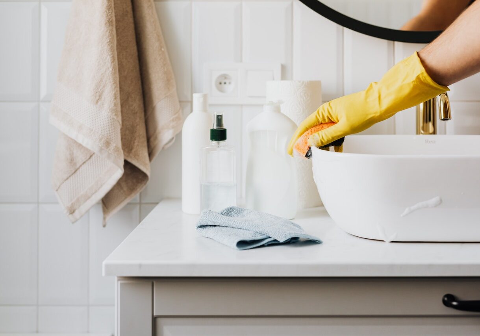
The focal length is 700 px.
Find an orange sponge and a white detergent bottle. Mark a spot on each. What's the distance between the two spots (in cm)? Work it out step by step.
Orange sponge: pixel (305, 136), depth ≈ 116.4 cm
White detergent bottle: pixel (193, 151), depth ≈ 126.4 cm
Offset in the image plane ≈ 19.4 cm
Depth offset = 126.4 - 116.4 = 10.0 cm
Total distance = sqrt(offset in the image plane^2 + depth offset^2) = sqrt(19.4^2 + 10.0^2) = 21.8 cm
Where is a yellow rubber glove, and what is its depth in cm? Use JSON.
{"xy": [371, 103], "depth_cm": 112.9}
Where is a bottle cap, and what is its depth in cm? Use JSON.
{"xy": [218, 129], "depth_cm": 118.5}
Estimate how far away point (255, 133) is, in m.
1.219
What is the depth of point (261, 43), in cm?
144.6
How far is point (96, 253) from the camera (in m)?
1.481
